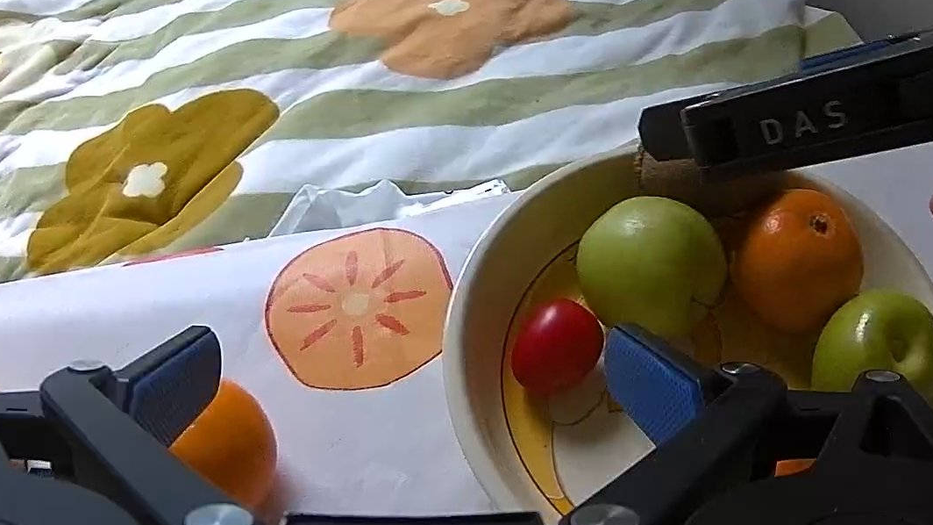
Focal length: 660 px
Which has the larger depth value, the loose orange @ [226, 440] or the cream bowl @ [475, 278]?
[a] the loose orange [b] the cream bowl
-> b
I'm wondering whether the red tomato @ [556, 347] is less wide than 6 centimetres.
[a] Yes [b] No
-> a
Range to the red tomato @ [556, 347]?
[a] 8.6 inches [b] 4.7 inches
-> a
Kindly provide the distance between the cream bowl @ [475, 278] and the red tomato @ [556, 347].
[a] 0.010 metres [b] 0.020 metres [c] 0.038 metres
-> c
